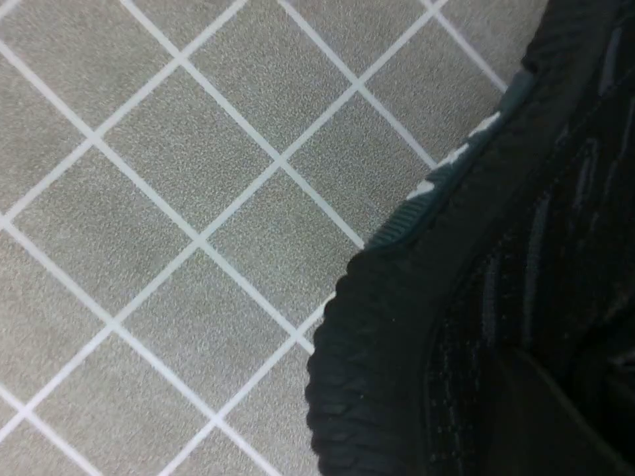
> In this picture, how far from the camera is the surface at 51,65, in m? Just the number.
0.201
> Let me check the distance from the surface at 121,359 to the surface at 224,262. I need it in m. Just the number.
0.048
> What's the distance from my viewpoint to the surface at 224,262, in m? Just the number.
0.210
> how far between the surface at 89,196 and the surface at 8,365
I need it in m. Just the number.
0.062
> Quick one: depth of the surface at 96,190, in m? Just the number.
0.202
> What's the range from the camera to the surface at 89,196, in m? Just the number.
0.202
